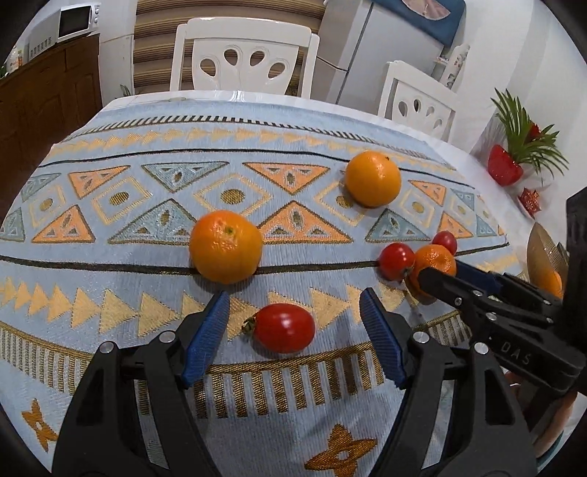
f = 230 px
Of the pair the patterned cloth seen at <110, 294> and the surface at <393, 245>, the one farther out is the surface at <393, 245>.
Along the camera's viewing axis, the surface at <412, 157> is 32 cm out.
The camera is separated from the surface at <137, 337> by 10 cm.
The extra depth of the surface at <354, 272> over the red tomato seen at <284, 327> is 6 cm.
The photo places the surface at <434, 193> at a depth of 26 cm.
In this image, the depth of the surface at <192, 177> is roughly 18 cm.
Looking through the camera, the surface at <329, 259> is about 16 cm away.
